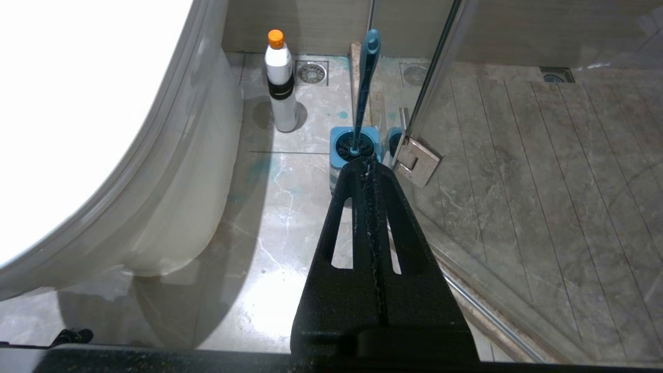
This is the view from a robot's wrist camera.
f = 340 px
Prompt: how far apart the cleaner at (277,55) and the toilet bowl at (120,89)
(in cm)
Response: 37.2

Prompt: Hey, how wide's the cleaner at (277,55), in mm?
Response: 56

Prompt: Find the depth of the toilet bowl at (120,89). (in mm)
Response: 341

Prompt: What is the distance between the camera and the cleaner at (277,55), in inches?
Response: 26.0

